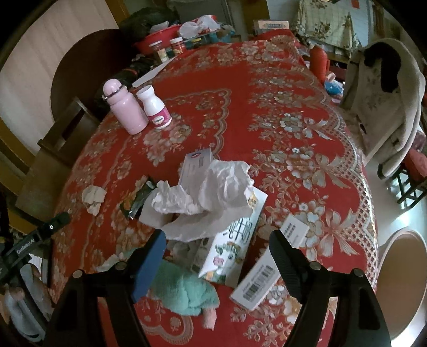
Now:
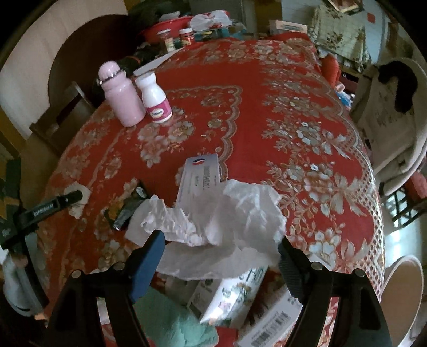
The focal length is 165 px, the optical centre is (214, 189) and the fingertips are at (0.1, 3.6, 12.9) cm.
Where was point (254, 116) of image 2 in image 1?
[242, 113]
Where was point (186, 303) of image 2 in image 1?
[190, 267]
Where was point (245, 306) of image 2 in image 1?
[237, 264]
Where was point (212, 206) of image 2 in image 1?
[202, 180]
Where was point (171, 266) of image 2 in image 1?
[176, 233]
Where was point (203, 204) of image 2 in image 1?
[196, 179]
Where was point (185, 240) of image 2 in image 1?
[184, 209]
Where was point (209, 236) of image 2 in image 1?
[202, 203]
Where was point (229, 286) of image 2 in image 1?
[221, 243]
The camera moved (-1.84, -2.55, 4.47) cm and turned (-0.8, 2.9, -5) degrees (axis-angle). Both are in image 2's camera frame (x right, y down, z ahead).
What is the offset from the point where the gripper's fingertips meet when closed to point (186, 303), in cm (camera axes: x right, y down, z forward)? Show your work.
Match in image 1: (190, 267)
Lens distortion: too large to triangulate
Depth by eye ≈ 12.7 cm
Right of the camera ≈ -2.7 cm
Down from the camera ≈ 10.8 cm
Offset = (right, down, depth) - fingertips = (-2.7, 10.8, 12.7) - (0.1, 3.6, 12.9) = (-2.8, 7.2, -0.2) cm
If I closed now, would that point be between the fingertips? no
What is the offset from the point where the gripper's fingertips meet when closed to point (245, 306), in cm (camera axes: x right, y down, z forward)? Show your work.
Match in image 1: (237, 264)
Lens distortion: too large to triangulate
Depth by eye ≈ 11.7 cm
Right of the camera ≈ 2.7 cm
Down from the camera ≈ 10.2 cm
Offset = (right, down, depth) - fingertips = (2.7, 10.2, 11.7) - (0.1, 3.6, 12.9) = (2.6, 6.6, -1.2) cm
If I closed now, would that point be between the fingertips? no
